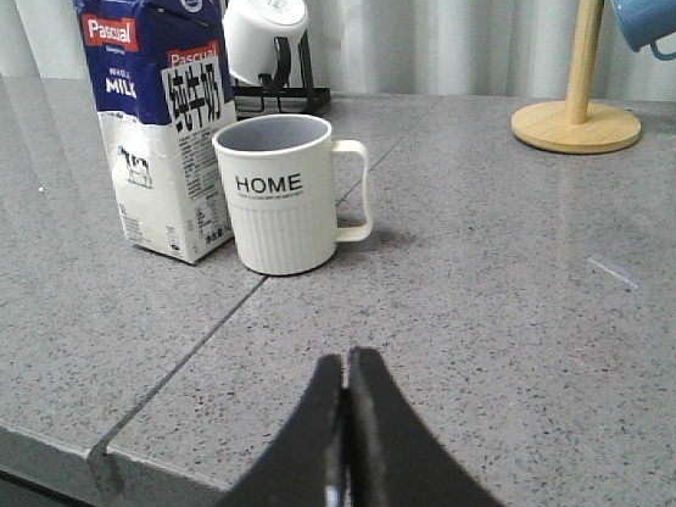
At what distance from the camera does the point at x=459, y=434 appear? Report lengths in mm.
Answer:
301 millimetres.
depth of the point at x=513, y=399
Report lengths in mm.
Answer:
317 millimetres.
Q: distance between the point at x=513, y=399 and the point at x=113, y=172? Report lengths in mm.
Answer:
323 millimetres.
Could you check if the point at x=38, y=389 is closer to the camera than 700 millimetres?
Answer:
Yes.
